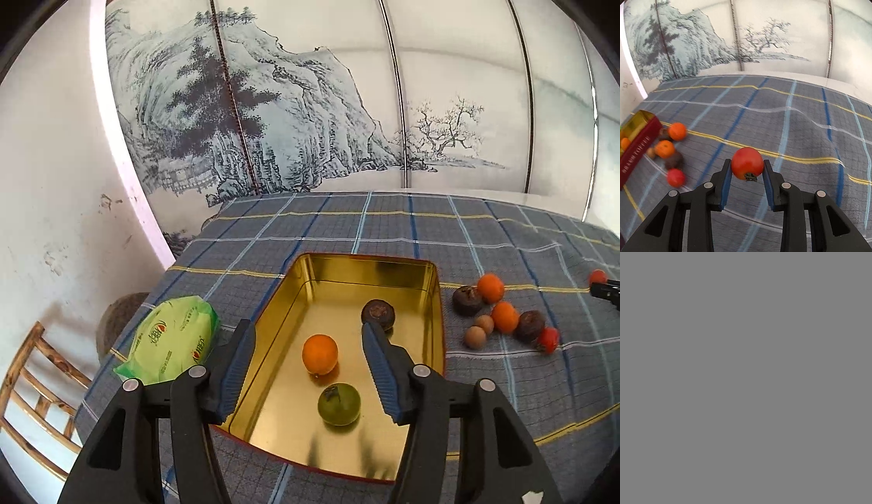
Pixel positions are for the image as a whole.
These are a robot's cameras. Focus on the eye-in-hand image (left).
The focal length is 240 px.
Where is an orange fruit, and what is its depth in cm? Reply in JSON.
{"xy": [319, 353], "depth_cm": 20.9}
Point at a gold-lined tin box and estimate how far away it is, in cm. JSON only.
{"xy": [436, 310], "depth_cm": 21.8}
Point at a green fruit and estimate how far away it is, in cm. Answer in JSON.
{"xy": [339, 403], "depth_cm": 16.2}
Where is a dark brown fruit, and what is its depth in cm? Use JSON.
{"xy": [377, 312], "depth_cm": 24.6}
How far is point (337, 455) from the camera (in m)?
0.154
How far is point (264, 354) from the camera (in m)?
0.243
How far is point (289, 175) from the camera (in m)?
0.729
